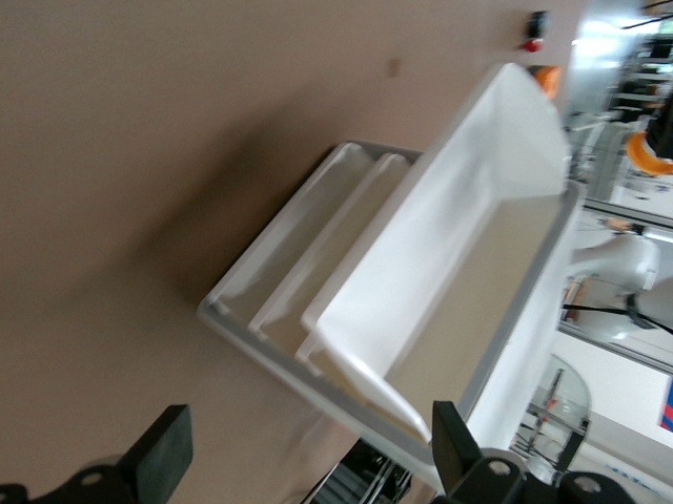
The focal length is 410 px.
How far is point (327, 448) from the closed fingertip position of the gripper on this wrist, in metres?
0.705

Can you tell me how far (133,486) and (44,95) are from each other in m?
0.274

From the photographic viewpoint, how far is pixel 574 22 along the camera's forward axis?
1.145 meters

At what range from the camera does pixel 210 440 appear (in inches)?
20.23

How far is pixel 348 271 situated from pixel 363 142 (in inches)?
11.47

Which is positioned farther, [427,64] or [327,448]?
[327,448]

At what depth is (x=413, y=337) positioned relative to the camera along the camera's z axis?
13.79 inches

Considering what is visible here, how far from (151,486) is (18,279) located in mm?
255

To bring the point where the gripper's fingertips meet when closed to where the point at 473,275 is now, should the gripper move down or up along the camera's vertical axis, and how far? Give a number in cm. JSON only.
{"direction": "up", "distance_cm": 4.5}

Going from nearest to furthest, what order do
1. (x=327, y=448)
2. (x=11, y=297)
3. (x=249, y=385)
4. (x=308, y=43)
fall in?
(x=11, y=297) < (x=308, y=43) < (x=249, y=385) < (x=327, y=448)

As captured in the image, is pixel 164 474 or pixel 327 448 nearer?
pixel 164 474

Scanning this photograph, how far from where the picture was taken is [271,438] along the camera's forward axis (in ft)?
2.053

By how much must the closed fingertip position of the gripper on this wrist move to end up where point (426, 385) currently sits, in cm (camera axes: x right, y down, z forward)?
(7.9, 4.1, 15.9)

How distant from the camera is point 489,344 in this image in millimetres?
308

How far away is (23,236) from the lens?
28.7 cm

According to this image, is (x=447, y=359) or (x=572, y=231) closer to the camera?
(x=447, y=359)

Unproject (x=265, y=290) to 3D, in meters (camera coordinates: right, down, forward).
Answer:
(-0.080, 0.037, 0.441)

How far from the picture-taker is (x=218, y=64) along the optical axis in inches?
14.19

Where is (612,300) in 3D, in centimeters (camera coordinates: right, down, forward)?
(59.5, 9.7, 88.0)

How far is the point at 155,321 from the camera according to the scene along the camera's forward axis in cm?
39.5

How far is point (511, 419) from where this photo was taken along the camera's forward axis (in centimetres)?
45.0

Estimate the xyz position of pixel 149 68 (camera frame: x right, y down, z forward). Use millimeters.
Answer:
(-149, -148, 317)

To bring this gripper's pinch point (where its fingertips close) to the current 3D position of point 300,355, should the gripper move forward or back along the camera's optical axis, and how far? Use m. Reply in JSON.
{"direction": "forward", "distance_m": 0.183}

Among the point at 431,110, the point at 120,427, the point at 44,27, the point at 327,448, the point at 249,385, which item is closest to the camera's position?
the point at 44,27

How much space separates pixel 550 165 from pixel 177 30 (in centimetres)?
33.2

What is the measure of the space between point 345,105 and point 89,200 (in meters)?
0.315

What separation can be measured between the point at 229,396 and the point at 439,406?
1.415 feet
